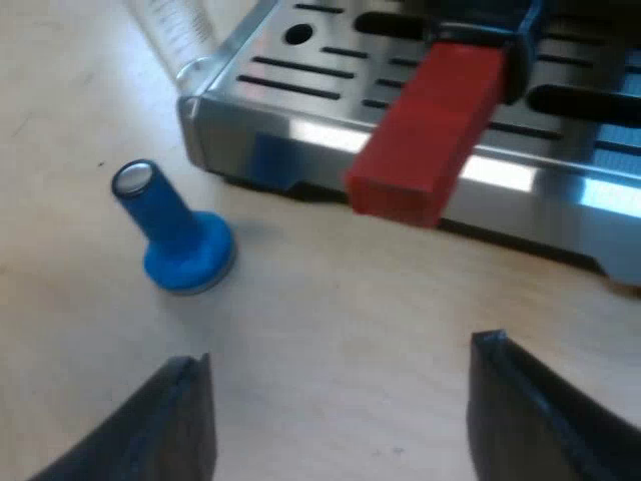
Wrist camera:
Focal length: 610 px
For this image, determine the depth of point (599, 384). roughly 25.6 centimeters
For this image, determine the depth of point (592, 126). roughly 26.0 centimeters
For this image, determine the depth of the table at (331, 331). roughly 30.1 centimeters
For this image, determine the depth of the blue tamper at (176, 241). roughly 31.6 centimeters
